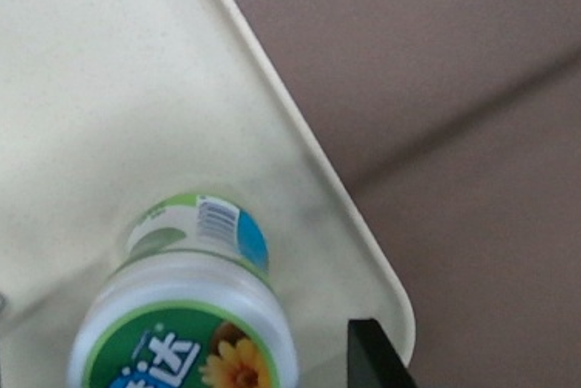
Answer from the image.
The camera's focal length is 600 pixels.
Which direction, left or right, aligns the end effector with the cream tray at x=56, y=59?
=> left
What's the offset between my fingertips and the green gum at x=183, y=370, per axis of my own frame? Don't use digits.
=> right zero centimetres; down zero centimetres; back two centimetres
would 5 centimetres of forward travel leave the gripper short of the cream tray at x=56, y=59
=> yep
